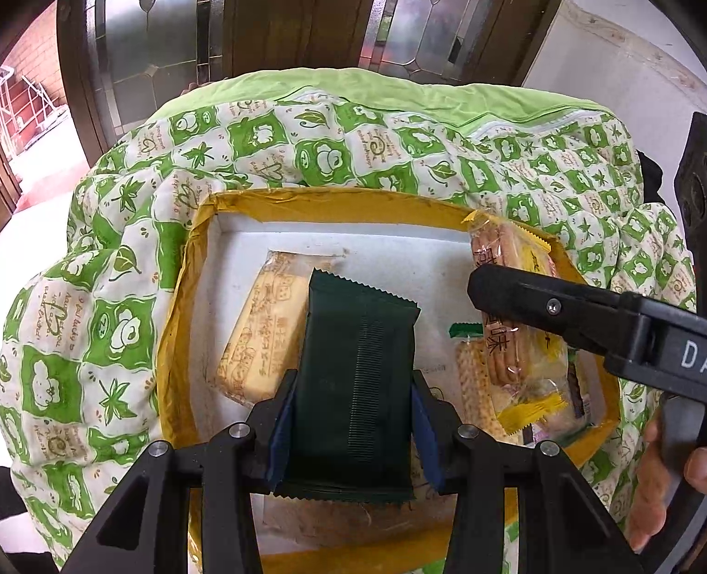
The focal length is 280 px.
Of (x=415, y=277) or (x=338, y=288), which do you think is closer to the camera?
(x=338, y=288)

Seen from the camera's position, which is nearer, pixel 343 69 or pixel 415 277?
pixel 415 277

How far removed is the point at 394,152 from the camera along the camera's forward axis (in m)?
0.204

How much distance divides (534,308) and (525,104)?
0.444 metres

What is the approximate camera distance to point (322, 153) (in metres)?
0.192

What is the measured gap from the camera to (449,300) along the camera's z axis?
189mm

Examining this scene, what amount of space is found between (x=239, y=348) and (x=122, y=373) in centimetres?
6.7

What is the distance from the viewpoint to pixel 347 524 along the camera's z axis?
9.9 centimetres

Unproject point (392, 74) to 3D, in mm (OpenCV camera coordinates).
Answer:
(127, -703, 732)

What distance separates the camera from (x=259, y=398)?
0.117 metres

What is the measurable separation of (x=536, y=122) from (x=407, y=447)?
0.481m

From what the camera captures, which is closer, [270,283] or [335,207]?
[270,283]

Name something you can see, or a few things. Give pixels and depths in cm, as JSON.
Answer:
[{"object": "pale yellow biscuit pack", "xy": [260, 340], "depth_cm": 13.0}, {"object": "yellow-rimmed white tray", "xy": [320, 206], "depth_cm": 16.6}, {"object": "dark green snack packet", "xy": [357, 381], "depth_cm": 10.3}]

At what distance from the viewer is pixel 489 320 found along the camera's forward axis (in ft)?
0.335

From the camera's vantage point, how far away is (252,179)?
20.0 centimetres

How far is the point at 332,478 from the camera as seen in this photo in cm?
8.3

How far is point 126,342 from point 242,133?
0.579 feet

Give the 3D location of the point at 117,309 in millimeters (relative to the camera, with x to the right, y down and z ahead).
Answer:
(-122, 10, 108)
